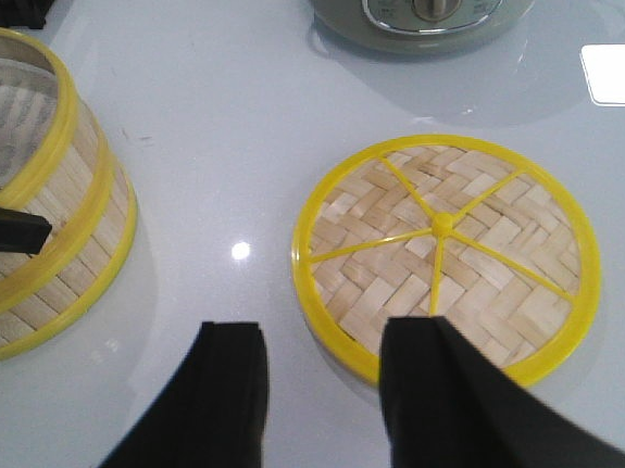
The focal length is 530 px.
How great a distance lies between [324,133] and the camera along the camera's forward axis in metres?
0.493

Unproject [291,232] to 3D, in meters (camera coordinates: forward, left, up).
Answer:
(0.437, 0.017, 0.001)

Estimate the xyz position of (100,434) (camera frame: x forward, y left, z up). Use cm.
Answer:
(36.4, 14.0, -13.3)

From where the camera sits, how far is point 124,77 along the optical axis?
0.555 metres

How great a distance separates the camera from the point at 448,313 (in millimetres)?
355

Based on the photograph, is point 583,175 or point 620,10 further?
point 620,10

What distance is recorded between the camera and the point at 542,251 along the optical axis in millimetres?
378

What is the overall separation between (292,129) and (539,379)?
29.3 centimetres

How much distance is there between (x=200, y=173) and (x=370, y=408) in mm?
249

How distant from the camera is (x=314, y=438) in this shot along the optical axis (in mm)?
351

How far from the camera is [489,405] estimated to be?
0.258ft

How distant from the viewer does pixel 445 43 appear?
49.5cm

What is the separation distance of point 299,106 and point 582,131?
0.255 m

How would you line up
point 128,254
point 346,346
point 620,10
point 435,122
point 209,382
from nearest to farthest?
point 209,382
point 346,346
point 128,254
point 435,122
point 620,10

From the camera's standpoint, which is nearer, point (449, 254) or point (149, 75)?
point (449, 254)

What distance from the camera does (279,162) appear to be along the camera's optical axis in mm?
478

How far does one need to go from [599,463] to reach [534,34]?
56.3cm

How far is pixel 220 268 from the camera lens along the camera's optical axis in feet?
1.391

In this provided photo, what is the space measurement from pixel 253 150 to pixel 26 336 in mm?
234

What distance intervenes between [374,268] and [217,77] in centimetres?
28.7

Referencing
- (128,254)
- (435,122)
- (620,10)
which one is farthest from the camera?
(620,10)

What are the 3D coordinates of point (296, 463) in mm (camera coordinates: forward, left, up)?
(345, 10, -144)

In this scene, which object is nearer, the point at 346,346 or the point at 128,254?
the point at 346,346
